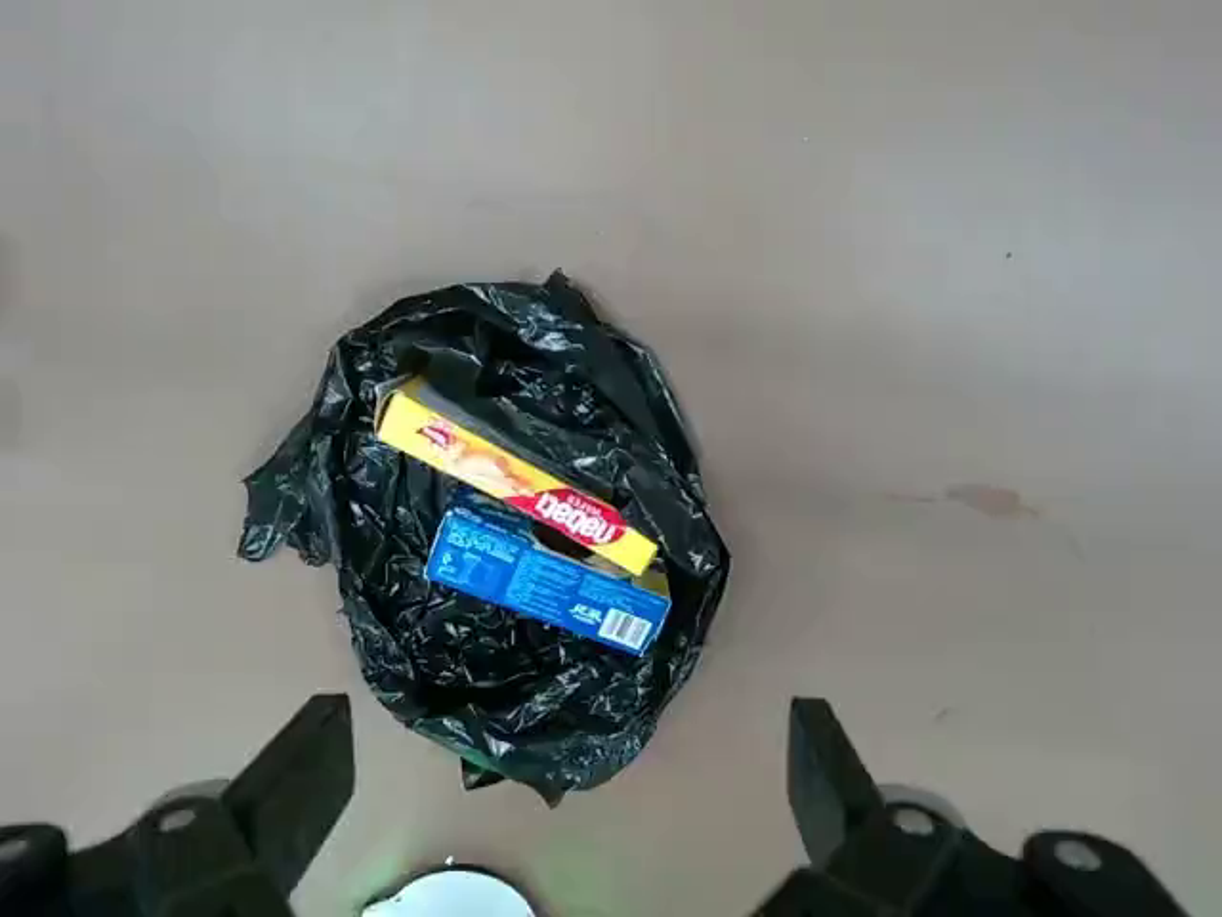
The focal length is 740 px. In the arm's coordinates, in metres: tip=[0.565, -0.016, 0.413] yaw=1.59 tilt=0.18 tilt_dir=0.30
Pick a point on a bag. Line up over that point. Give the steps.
Bag: pixel (545, 707)
Going straight down, the gripper lands at: (583, 393)
Error right in the picture ≈ -0.036 m
Error up in the picture ≈ -0.251 m
Picture right, in the arm's axes = (cos(yaw), sin(yaw)) = (cos(1.59), sin(1.59)) = (-0.019, 1.000)
Picture up, in the arm's axes = (-sin(yaw), cos(yaw)) = (-1.000, -0.019)
Move = error right · picture right + error up · picture up = -0.036 · (-0.019, 1.000) + (-0.251) · (-1.000, -0.019) = (0.252, -0.031) m
New position = tip + move = (0.565, -0.016) + (0.252, -0.031) = (0.817, -0.047) m
Distance to move = √(0.252² + (-0.031)²) = 0.254 m
Lined up before the move (within 0.02 m)? 0.254 ≥ 0.02, so no
